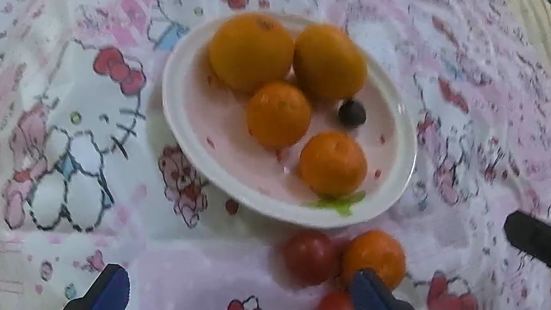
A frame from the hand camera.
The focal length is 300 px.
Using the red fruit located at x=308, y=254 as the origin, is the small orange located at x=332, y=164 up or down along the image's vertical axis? up
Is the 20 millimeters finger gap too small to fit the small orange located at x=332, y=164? yep
